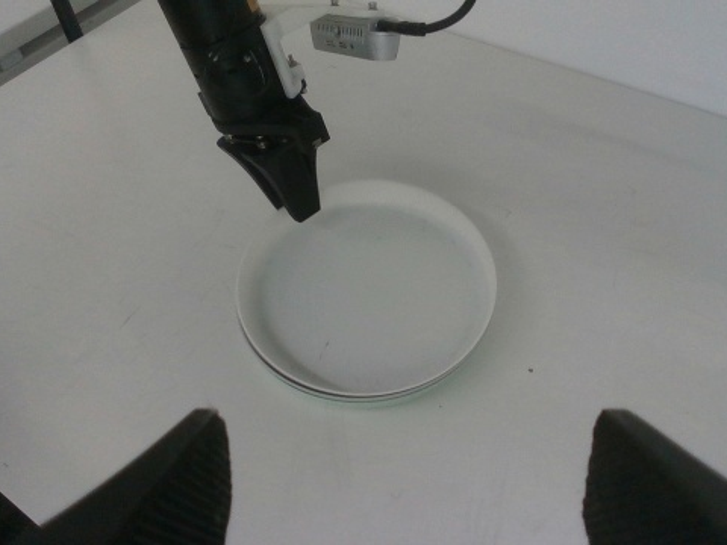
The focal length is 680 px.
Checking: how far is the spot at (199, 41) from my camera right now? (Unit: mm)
407 mm.

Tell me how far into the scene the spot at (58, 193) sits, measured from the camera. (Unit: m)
0.627 m.

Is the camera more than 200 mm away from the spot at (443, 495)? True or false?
True.

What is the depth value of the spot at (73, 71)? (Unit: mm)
742 mm.

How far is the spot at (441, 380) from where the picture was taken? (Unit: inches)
18.1 in.

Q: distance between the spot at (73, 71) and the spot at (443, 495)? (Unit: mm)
596 mm.

